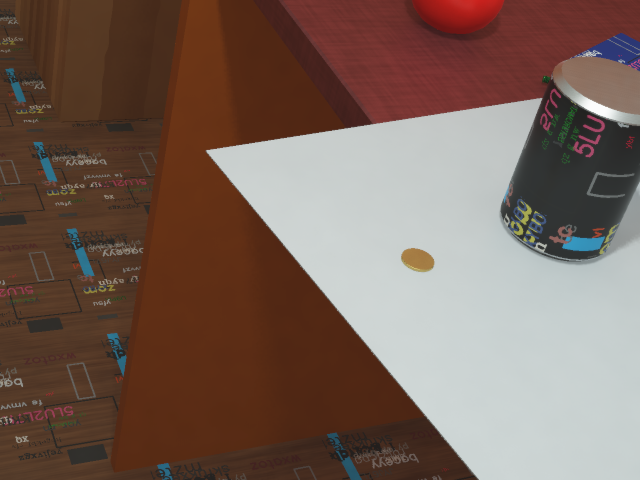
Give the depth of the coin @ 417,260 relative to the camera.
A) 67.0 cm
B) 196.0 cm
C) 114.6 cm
A
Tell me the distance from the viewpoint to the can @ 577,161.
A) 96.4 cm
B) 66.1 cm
B
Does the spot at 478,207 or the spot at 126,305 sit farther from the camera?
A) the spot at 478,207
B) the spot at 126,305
B
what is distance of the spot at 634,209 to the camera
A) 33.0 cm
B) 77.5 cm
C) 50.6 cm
B
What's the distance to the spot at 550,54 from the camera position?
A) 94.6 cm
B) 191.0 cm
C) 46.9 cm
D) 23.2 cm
A
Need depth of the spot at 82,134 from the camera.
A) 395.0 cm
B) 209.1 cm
B
